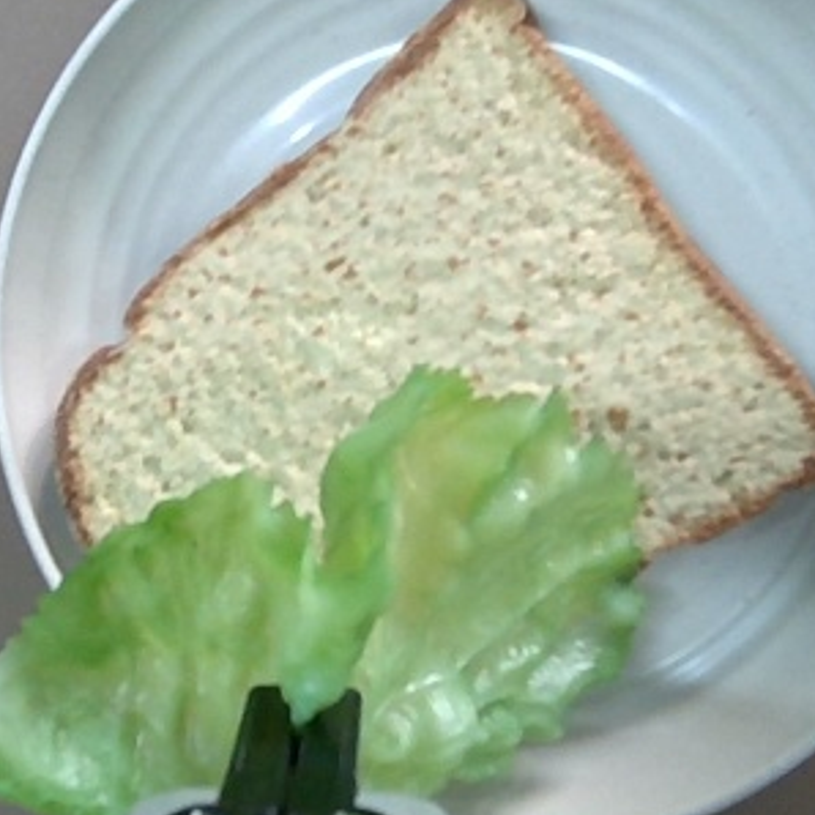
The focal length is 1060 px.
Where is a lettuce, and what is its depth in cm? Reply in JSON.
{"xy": [460, 589], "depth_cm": 15.4}
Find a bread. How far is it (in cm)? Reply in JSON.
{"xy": [477, 228], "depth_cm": 20.5}
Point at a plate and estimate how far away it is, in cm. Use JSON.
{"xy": [789, 129], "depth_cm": 19.9}
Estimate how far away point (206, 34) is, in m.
0.221
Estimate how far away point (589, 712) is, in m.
0.221
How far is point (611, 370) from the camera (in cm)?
20.2
